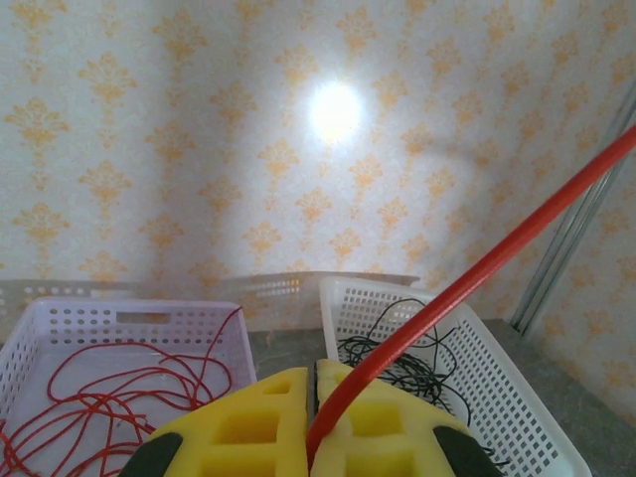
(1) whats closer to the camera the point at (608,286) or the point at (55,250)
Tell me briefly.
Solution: the point at (55,250)
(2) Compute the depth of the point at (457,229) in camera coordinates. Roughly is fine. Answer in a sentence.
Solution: It's about 72 cm away.
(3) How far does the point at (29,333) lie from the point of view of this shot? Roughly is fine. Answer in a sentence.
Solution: I'd estimate 45 cm.
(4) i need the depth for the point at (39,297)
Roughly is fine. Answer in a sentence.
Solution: Its depth is about 47 cm.
